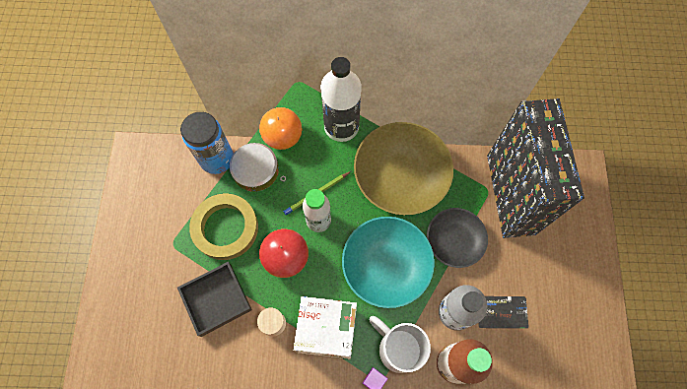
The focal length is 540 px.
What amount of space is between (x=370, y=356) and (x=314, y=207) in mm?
269

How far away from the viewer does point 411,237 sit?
0.950 m

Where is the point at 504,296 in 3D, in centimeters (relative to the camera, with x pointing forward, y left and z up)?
(93.8, -27.9, -17.8)

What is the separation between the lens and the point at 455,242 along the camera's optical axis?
965 millimetres

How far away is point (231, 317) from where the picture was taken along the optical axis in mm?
904

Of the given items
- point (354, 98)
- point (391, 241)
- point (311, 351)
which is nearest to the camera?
point (311, 351)

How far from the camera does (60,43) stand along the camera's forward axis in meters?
2.015

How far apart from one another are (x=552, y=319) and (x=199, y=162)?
0.670 metres

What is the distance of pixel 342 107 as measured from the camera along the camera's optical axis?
2.964 ft

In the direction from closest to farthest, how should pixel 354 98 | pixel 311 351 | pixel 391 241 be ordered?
pixel 311 351, pixel 354 98, pixel 391 241

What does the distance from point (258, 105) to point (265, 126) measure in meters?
0.713

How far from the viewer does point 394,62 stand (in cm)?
139.7

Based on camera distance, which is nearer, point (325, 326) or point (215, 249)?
point (325, 326)

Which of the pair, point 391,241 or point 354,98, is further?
point 391,241

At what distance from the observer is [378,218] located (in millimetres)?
942

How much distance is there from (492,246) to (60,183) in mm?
1492

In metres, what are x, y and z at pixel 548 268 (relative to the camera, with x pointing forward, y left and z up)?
(0.955, -0.365, -0.131)

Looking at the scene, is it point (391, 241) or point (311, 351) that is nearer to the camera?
point (311, 351)

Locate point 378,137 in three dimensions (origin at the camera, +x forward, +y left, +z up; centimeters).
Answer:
(100.3, -6.6, 10.6)

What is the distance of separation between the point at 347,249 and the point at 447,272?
0.603 ft

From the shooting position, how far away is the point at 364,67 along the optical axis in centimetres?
142.7

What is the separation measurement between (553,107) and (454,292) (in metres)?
0.324

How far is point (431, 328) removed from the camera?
923 millimetres
